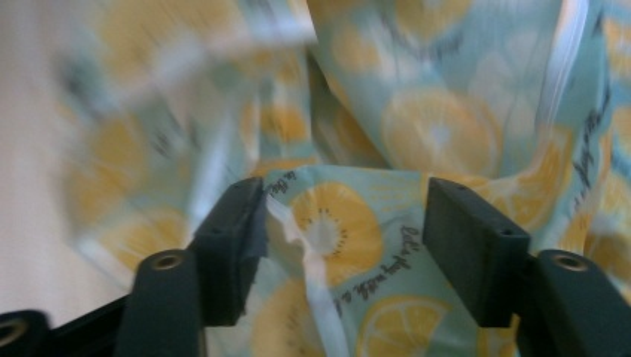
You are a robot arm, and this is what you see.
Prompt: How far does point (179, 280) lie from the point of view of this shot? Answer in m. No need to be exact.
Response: Around 0.06 m.

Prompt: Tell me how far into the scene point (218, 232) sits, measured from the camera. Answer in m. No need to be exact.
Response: Around 0.07 m.

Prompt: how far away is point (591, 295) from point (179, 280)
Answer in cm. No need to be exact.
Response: Around 8 cm.

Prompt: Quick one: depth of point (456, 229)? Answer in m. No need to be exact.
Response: Around 0.09 m.

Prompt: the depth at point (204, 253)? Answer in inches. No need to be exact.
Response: Around 3 in.

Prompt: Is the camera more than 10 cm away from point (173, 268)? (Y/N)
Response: N.

